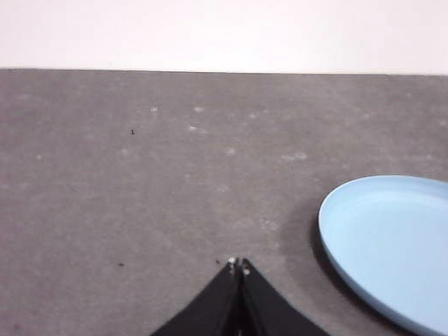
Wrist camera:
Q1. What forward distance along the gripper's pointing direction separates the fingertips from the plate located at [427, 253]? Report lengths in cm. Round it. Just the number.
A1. 18

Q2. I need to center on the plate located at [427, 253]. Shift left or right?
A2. right

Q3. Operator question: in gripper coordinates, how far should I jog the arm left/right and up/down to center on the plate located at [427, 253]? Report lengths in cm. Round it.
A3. 16 to the right, 9 down

